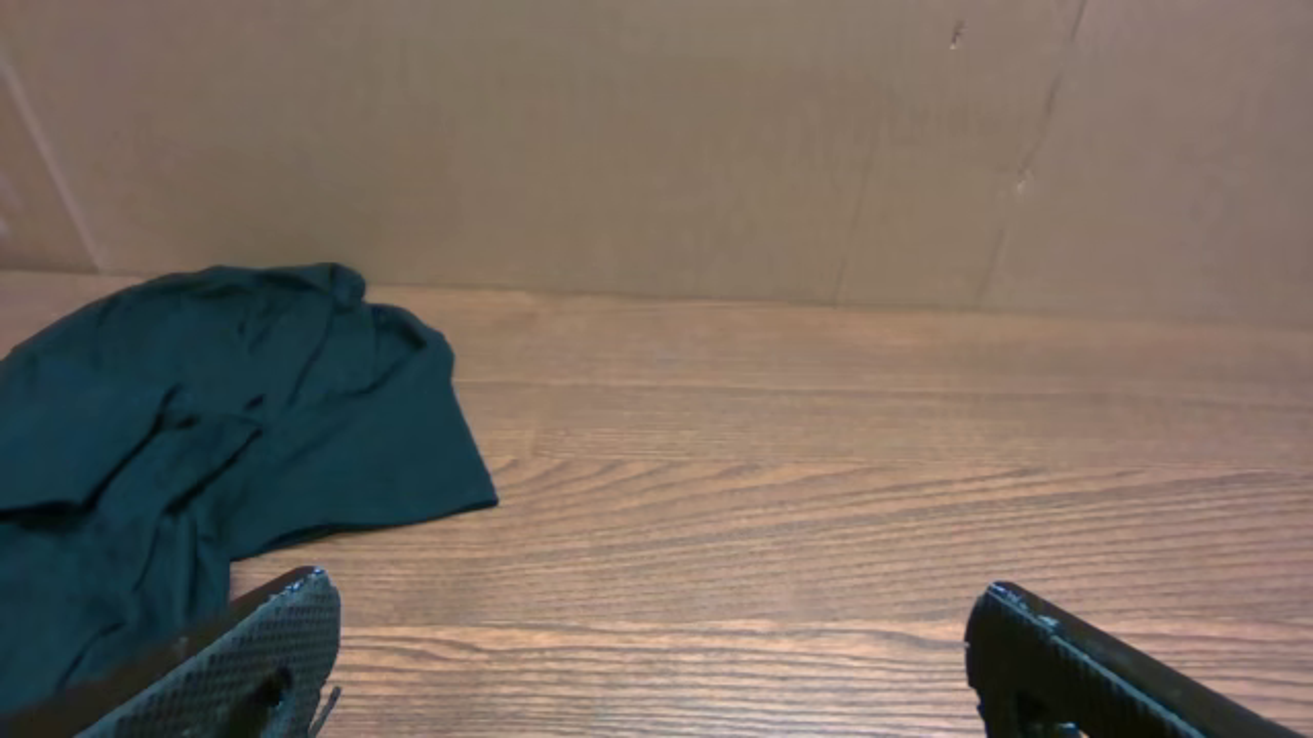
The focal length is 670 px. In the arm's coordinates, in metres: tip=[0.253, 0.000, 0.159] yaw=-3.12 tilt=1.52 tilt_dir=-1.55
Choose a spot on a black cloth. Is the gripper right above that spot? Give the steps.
Black cloth: at (234, 423)
Where the gripper would land: below the image
Error right in the image ≈ -0.229 m
Error up in the image ≈ 0.245 m
Image right, in the arm's axes = (cos(yaw), sin(yaw)) = (cos(-3.12), sin(-3.12)) = (-1.000, -0.022)
Image up, in the arm's axes = (-sin(yaw), cos(yaw)) = (0.022, -1.000)
Move = error right × image right + error up × image up = -0.229 × (-1.000, -0.022) + 0.245 × (0.022, -1.000) = (0.234, -0.240) m
Target = tip + move = (0.253, 0.000) + (0.234, -0.240) = (0.487, -0.240) m
Distance to move = √(0.234² + (-0.240)²) = 0.335 m
Lined up (within 0.02 m)? 0.335 ≥ 0.02, so no
